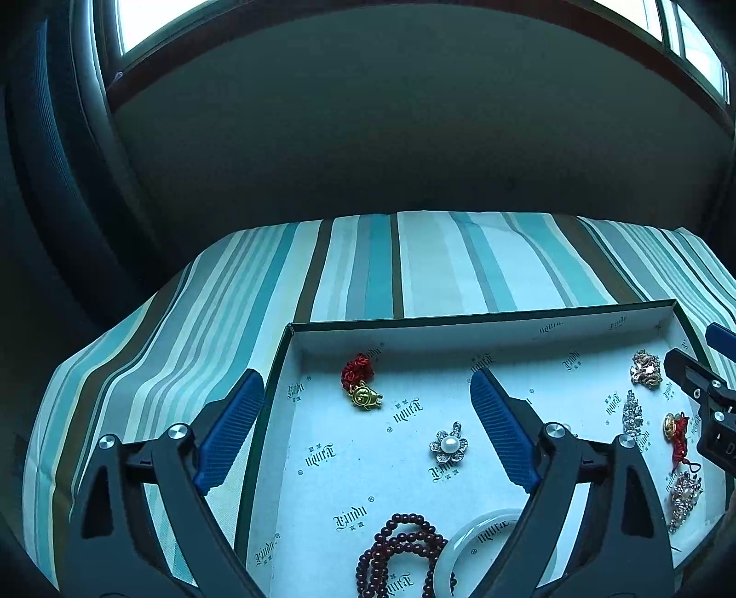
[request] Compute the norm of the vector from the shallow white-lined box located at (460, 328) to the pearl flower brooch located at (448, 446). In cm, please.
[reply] 7.2 centimetres
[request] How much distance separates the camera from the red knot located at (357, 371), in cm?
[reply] 17.6 centimetres
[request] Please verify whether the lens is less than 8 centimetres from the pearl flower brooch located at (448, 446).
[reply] No
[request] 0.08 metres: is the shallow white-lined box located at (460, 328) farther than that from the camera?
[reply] Yes
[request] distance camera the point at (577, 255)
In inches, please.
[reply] 10.3 inches
